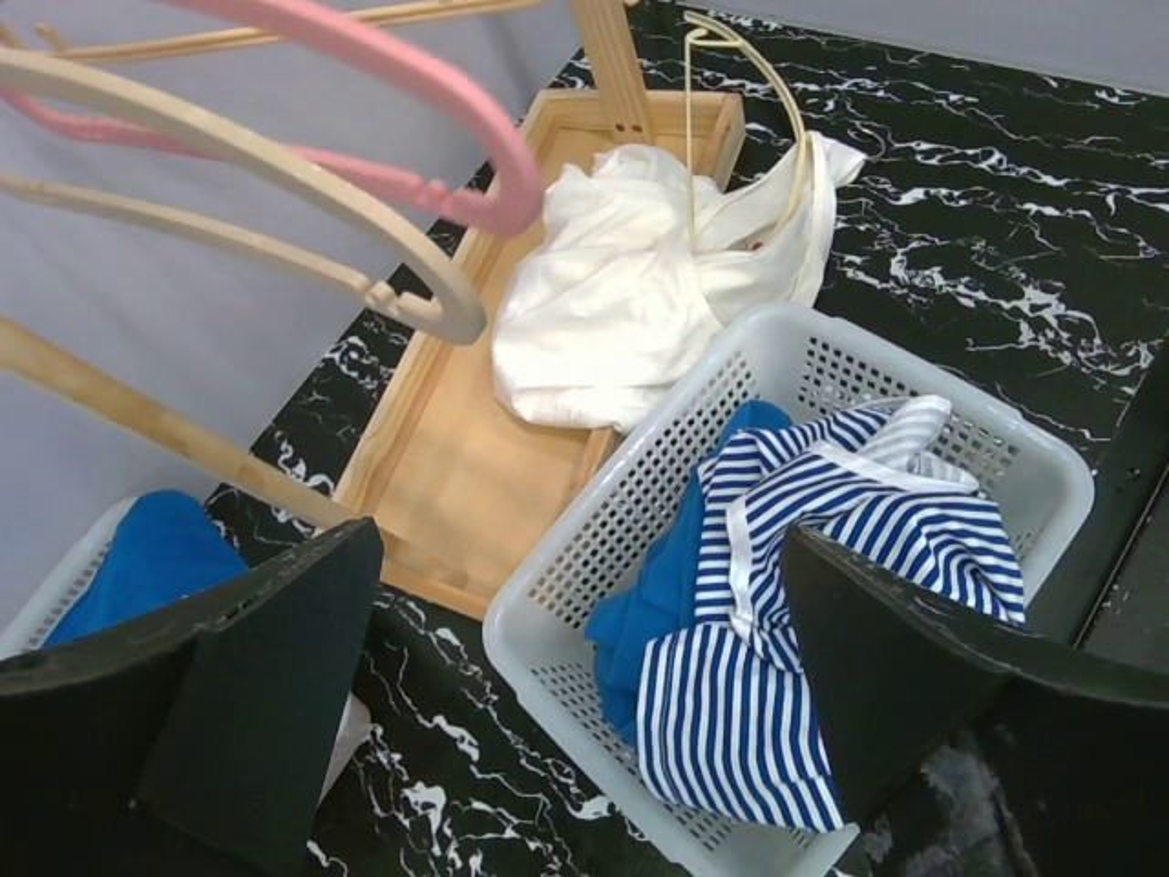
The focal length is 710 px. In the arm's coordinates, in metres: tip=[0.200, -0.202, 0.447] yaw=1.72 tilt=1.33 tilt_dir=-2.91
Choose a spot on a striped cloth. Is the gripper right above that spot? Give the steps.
Striped cloth: pixel (727, 729)
Where the gripper would land: (728, 698)
Offset right in the image ≈ -0.002 m
Offset up in the image ≈ -0.017 m
Image right, in the arm's axes = (cos(yaw), sin(yaw)) = (cos(1.72), sin(1.72)) = (-0.149, 0.989)
Image up, in the arm's axes = (-sin(yaw), cos(yaw)) = (-0.989, -0.149)
Move = offset right × image right + offset up × image up = -0.002 × (-0.149, 0.989) + (-0.017) × (-0.989, -0.149) = (0.017, 0.001) m
New position = tip + move = (0.200, -0.202) + (0.017, 0.001) = (0.217, -0.201) m
Length of the move = √(0.017² + 0.001²) = 0.017 m
Lined up (within 0.02 m)? 0.017 < 0.02, so yes
